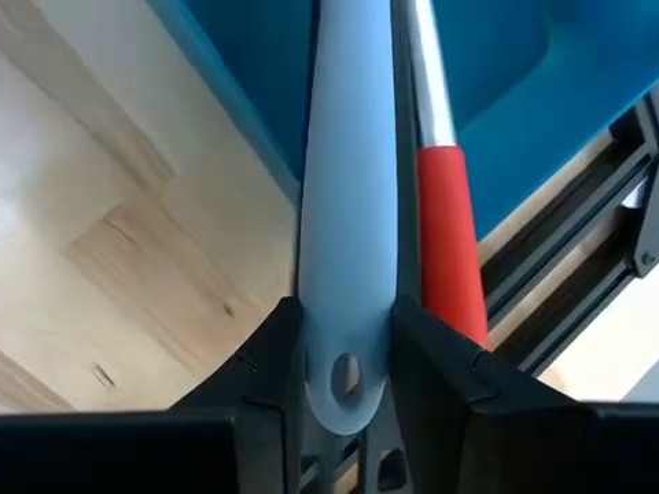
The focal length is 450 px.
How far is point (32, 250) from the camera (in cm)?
17.5
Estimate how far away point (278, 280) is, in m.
0.214
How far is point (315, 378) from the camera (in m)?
0.095
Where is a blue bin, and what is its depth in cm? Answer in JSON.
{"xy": [553, 62], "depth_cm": 23.2}
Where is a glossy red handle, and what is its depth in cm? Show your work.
Location: (451, 265)
Endpoints: (422, 253), (475, 245)
Apparent size = √((475 − 422)² + (253 − 245)²) = 54 px
Physical size ≈ 1.8 cm
Distance = focal length × physical size ÷ apparent size = 450 × 1.8 ÷ 54 = 15.0 cm
